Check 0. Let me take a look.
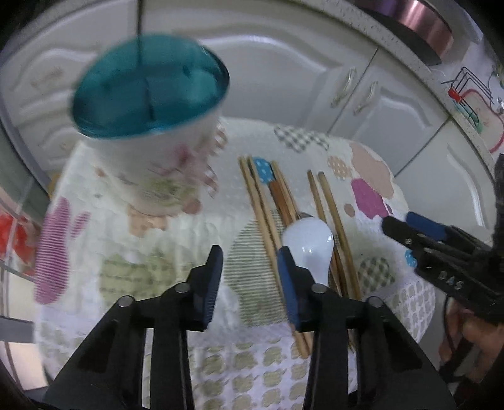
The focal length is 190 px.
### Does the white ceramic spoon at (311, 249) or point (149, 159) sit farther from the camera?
The white ceramic spoon at (311, 249).

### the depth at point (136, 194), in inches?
5.4 inches.

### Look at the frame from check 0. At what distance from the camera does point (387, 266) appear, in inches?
8.3 inches.

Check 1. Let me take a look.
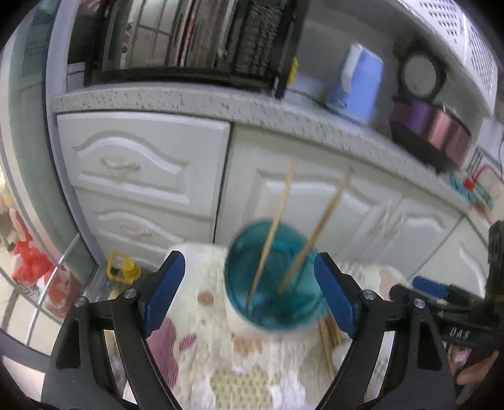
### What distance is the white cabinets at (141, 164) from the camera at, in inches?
13.4 inches.

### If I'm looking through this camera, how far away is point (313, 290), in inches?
8.0 inches.

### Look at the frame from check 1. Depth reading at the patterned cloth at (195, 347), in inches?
8.1 inches.

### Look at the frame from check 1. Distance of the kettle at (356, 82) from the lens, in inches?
16.1 inches.

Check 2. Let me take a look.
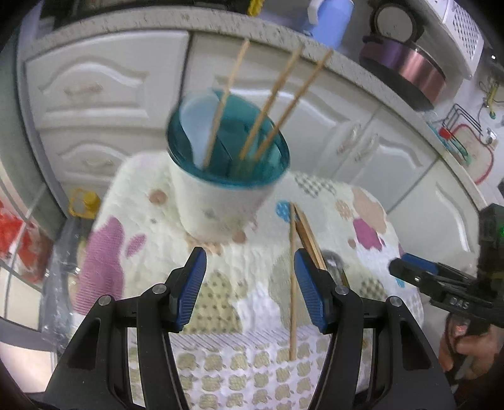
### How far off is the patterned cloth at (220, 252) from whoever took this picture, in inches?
9.0 inches.

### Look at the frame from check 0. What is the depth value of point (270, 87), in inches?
13.0 inches.

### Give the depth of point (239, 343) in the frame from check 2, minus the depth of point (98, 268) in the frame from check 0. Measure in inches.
1.2 inches.

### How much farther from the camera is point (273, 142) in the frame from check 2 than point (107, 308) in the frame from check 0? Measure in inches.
3.3 inches.

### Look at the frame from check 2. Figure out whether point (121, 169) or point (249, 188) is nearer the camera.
Point (249, 188).

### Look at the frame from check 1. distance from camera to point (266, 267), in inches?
9.4 inches.

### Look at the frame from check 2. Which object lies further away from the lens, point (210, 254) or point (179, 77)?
Point (179, 77).

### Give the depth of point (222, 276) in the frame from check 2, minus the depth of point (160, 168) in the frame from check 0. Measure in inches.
3.8 inches.

